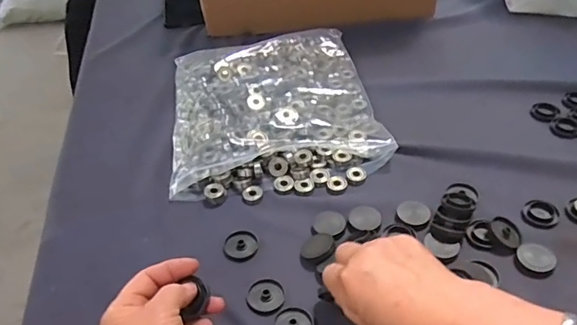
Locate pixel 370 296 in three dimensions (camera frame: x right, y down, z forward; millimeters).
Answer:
(56, 92, 336)

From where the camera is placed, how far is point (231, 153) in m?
0.559

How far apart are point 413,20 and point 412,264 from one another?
1.851 feet

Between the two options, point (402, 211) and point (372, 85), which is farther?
point (372, 85)

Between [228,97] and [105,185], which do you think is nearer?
[105,185]

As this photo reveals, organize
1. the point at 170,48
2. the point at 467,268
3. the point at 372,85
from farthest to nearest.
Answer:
the point at 170,48
the point at 372,85
the point at 467,268

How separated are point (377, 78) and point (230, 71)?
203 mm

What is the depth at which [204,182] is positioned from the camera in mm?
546

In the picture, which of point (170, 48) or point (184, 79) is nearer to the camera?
point (184, 79)

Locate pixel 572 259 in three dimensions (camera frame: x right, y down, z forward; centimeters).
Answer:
(25.8, 8.8, 44.6)

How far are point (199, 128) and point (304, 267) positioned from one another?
225mm

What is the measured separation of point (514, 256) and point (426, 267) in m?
0.150

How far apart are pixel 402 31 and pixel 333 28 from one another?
11.0 centimetres

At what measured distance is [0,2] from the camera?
2.413m

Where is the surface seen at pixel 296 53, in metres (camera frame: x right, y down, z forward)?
(0.012, -0.156, 0.703)

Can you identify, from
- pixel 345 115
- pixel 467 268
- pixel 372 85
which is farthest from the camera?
pixel 372 85

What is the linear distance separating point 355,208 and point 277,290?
0.122 m

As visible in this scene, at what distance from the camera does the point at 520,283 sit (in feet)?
1.411

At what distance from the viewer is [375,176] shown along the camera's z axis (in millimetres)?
542

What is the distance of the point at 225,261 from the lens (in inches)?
18.50

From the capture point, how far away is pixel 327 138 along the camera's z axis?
1.905 feet

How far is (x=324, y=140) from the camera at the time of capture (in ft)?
1.865

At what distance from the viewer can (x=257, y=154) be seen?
1.811ft
